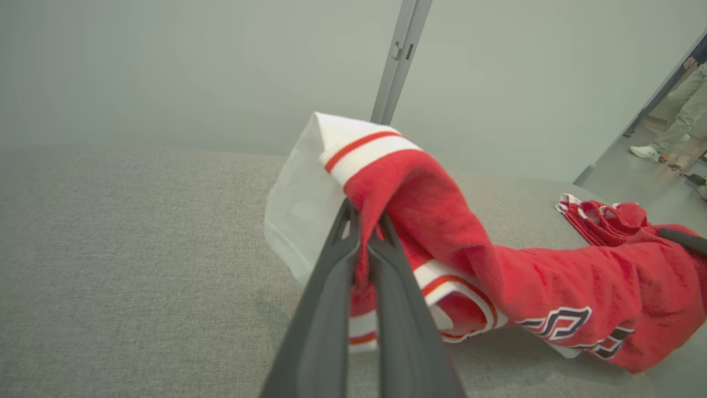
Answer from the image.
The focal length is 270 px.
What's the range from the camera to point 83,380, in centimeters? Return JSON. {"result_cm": 15.8}
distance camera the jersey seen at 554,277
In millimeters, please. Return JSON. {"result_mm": 174}
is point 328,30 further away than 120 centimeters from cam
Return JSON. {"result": false}
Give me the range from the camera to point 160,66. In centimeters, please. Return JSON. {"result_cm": 51.0}
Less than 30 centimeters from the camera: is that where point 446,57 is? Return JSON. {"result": false}
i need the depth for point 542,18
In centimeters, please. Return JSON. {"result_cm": 62.0}
